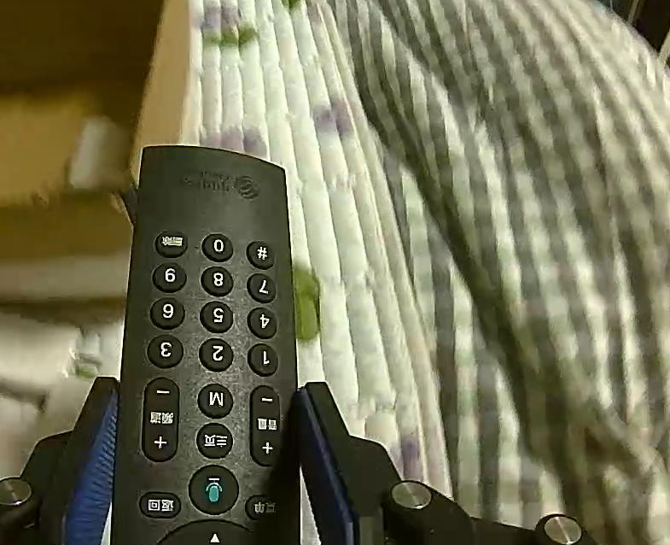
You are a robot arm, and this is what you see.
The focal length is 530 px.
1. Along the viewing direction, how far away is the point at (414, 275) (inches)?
10.1 in
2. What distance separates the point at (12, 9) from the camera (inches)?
10.2 in
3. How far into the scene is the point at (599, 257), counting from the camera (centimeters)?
22.6 cm
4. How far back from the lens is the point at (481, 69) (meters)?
0.302 m
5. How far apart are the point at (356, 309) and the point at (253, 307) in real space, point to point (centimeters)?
13.5 cm
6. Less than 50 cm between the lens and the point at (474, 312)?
yes
